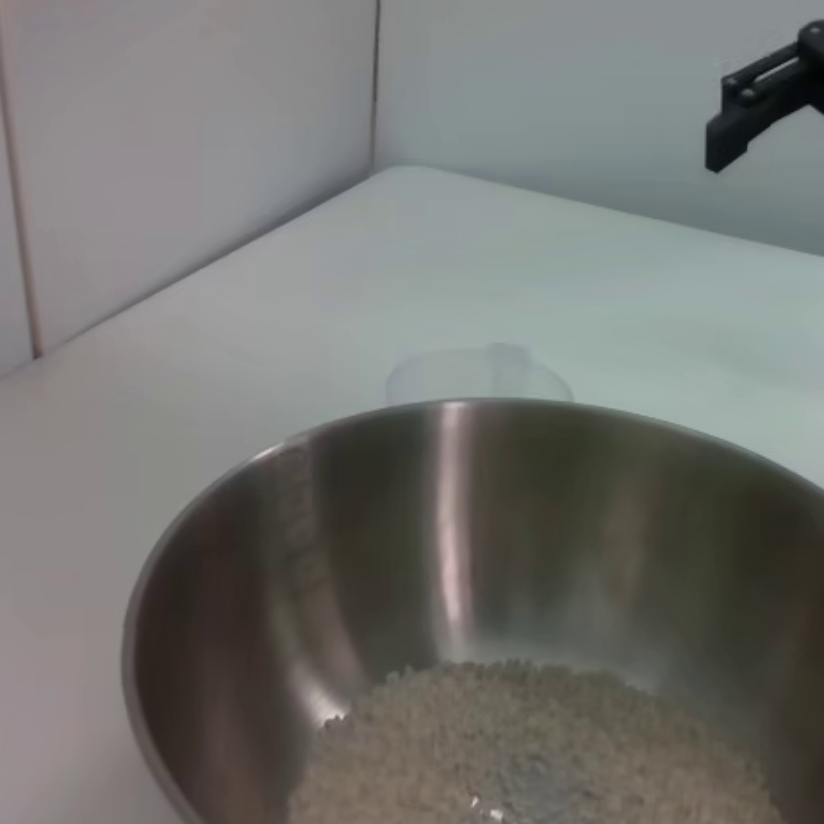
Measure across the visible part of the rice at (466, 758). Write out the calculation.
Actual span ≈ 13.7 cm
Endpoints: (311, 758), (746, 758)
Span in the image = 746 - 311 = 435 px
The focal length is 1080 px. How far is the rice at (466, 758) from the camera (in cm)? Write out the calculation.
Distance from the camera = focal length · actual span / span in the image = 1080 · 13.7 / 435 = 34.0 cm
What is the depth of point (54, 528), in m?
0.430
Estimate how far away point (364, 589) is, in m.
0.362
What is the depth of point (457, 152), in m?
0.844
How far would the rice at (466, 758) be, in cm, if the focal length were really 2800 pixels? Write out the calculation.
Distance from the camera = focal length · actual span / span in the image = 2800 · 13.7 / 435 = 88.2 cm
